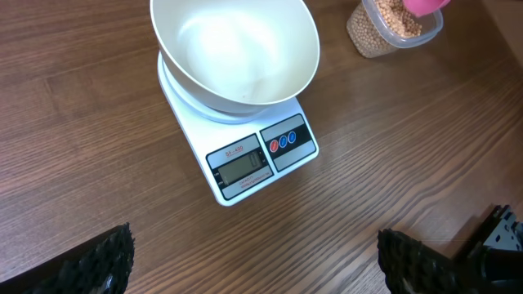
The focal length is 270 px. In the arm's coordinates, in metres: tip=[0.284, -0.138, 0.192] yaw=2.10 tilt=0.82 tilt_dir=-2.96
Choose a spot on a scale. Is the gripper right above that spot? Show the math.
Scale: pixel (251, 147)
Where the gripper would land: (193, 233)
Error right in the image ≈ 0.056 m
Error up in the image ≈ 0.096 m
Image right, in the arm's axes = (cos(yaw), sin(yaw)) = (cos(2.10), sin(2.10)) = (-0.505, 0.863)
Image up, in the arm's axes = (-sin(yaw), cos(yaw)) = (-0.863, -0.505)
Move = error right × image right + error up × image up = 0.056 × (-0.505, 0.863) + 0.096 × (-0.863, -0.505) = (-0.111, 0.000) m
Goal = tip + move = (0.284, -0.138) + (-0.111, 0.000) = (0.173, -0.138) m
Distance to move = √((-0.111)² + 0.000²) = 0.111 m
Lined up (within 0.02 m)? 0.111 ≥ 0.02, so no
